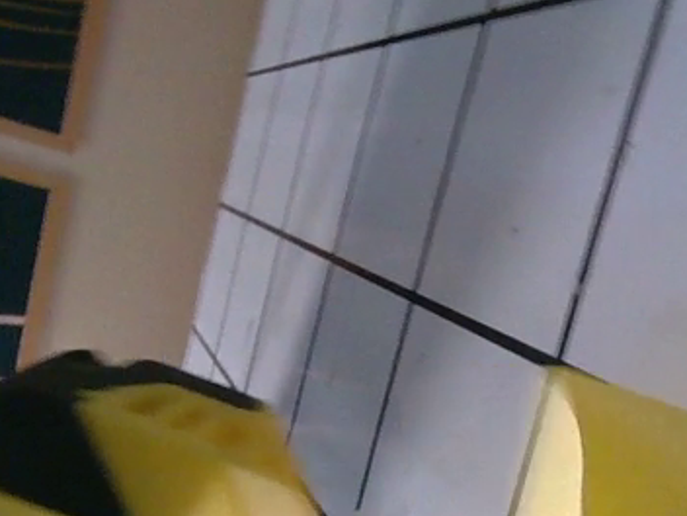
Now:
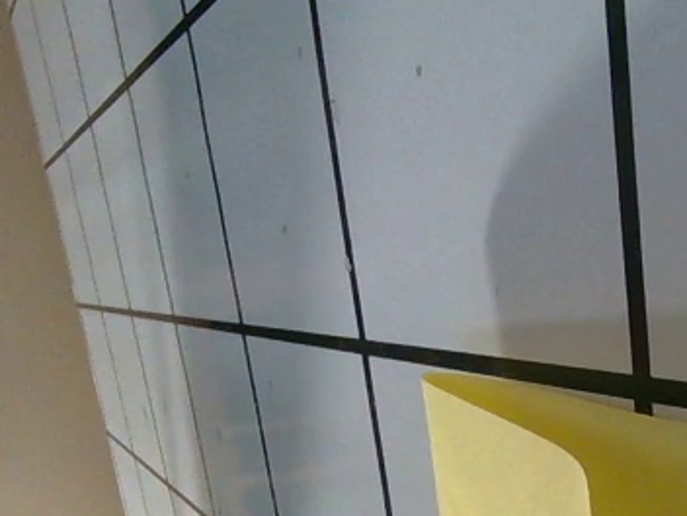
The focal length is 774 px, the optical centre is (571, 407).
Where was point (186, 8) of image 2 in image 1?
[495, 5]
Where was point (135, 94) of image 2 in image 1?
[391, 54]
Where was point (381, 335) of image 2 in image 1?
[582, 363]
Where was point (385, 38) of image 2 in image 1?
out of view
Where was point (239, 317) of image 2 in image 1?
[413, 285]
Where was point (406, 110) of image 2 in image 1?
out of view
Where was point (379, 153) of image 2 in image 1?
[662, 207]
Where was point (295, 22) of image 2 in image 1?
[618, 62]
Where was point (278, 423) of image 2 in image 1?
[410, 394]
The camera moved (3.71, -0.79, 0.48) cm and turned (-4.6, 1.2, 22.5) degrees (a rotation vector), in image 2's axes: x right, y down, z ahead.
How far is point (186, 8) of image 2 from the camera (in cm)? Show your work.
Match in image 1: (495, 5)
Lens distortion: small
With the camera's turn undone = (495, 5) rotated by (4.6, -1.2, -22.5) degrees = (307, -11)
Shift in x = 307 − 186 = 121 px
Pixels from centre = 307 − 571 = -264 px
Depth = (focal length × move right − pixels from centre × move ahead) ÷ shift = (774 × 3.71 − (-264) × 0.48) ÷ 121 = (2871.54 − (-126.72)) ÷ 121 = 2998.26 ÷ 121 = 24.8 cm
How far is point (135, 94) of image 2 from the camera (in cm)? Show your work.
Match in image 1: (391, 54)
Lens distortion: small
With the camera's turn undone = (391, 54) rotated by (4.6, -1.2, -22.5) degrees = (228, 80)
Shift in x = 228 − 135 = 93 px
Pixels from centre = 228 − 571 = -343 px
Depth = (focal length × move right − pixels from centre × move ahead) ÷ shift = (774 × 3.71 − (-343) × 0.48) ÷ 93 = (2871.54 − (-164.64)) ÷ 93 = 3036.18 ÷ 93 = 32.6 cm
